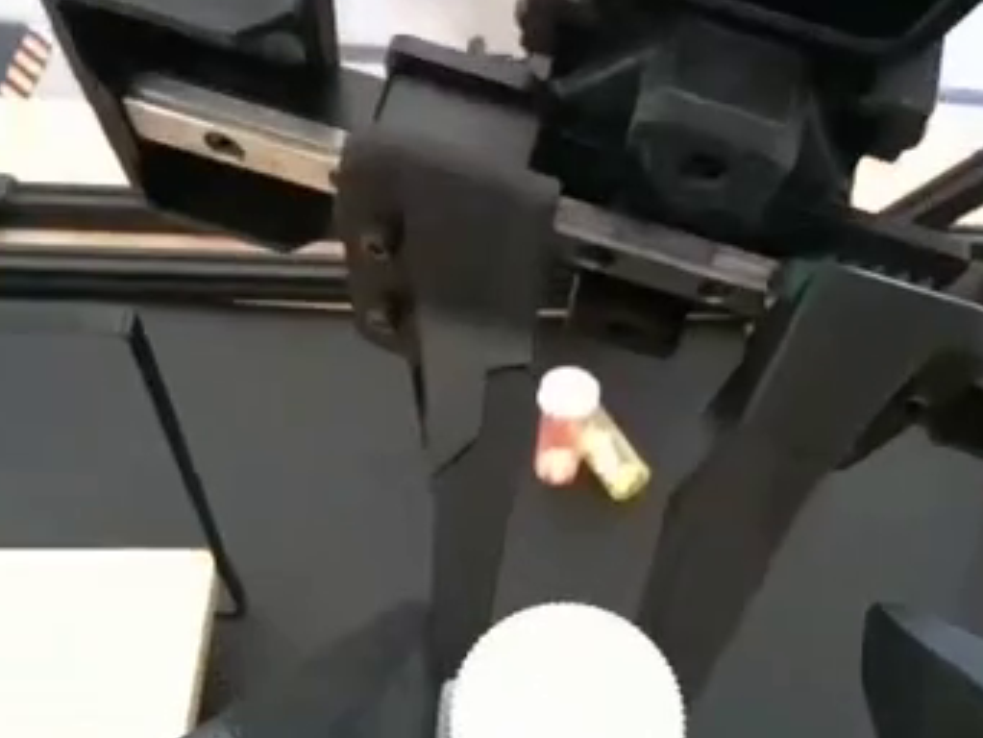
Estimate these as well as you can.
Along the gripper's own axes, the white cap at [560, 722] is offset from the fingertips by 11 mm to the left, 5 mm down and 5 mm back.
